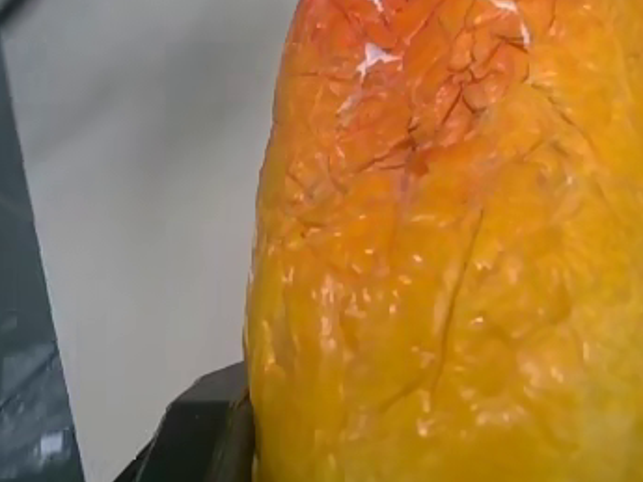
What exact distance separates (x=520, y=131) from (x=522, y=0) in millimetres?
14

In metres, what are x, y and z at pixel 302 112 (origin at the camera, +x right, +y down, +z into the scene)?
(-0.002, -0.013, 0.076)

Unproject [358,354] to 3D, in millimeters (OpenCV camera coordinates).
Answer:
(3, 10, 64)

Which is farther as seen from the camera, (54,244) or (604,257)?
(54,244)

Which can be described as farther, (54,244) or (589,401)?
(54,244)

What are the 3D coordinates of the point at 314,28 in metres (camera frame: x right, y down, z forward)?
(-0.001, -0.022, 0.080)

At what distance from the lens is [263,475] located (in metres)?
0.069

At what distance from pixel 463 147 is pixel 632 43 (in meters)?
0.022

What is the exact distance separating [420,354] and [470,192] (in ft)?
0.050

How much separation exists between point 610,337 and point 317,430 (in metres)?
0.027

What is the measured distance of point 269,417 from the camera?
0.225ft

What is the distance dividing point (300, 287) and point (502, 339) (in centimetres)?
1.9

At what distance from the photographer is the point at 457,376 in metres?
0.060

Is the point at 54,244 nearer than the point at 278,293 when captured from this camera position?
No

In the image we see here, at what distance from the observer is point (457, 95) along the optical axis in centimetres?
6.9

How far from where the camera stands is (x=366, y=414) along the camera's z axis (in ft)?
0.205

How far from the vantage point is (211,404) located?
0.073 meters

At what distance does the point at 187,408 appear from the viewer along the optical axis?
0.241 feet

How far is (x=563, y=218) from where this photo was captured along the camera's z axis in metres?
0.063

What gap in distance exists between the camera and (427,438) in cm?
6.0
